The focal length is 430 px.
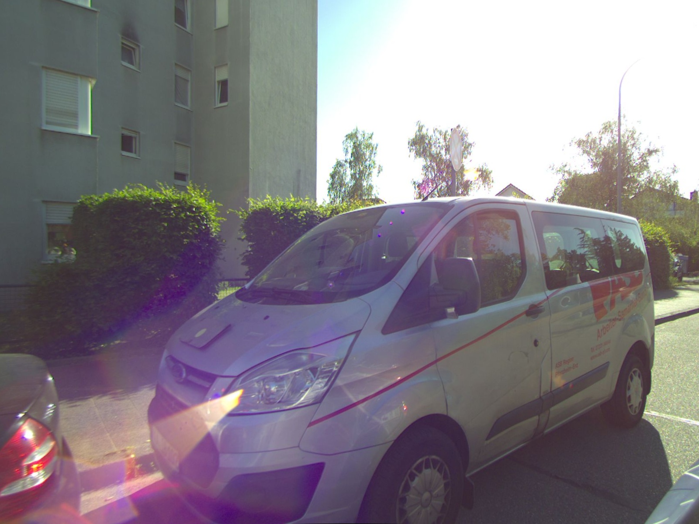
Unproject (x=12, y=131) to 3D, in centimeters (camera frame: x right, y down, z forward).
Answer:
(-686, -255, 881)

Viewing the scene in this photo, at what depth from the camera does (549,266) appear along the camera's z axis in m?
3.11

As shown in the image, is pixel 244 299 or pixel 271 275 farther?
pixel 271 275

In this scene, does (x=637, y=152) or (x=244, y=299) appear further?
(x=637, y=152)

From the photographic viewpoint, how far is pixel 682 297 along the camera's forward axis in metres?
15.1

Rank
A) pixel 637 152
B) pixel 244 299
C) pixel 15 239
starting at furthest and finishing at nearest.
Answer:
pixel 637 152, pixel 15 239, pixel 244 299

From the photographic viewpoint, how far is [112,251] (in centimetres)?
647

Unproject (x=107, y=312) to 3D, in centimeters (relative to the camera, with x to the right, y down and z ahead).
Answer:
(-324, 65, 581)

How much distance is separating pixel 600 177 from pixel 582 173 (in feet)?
7.05

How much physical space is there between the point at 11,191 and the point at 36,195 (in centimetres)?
42

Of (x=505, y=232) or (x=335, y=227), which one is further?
(x=335, y=227)

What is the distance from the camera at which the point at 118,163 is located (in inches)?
527

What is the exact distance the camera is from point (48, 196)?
9.21m

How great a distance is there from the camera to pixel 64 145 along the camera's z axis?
9.36 meters

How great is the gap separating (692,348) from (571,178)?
34152 mm

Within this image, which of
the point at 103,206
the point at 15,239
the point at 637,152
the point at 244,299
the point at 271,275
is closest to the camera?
the point at 244,299

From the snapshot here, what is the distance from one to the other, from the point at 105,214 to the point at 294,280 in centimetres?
517

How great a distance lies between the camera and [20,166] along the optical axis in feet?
29.2

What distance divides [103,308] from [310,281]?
14.0 feet

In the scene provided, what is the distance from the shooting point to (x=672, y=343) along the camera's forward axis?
7613mm

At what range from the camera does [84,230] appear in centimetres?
785

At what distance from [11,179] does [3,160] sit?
1.20ft

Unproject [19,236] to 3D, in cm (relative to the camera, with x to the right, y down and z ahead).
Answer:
(-679, -50, 894)
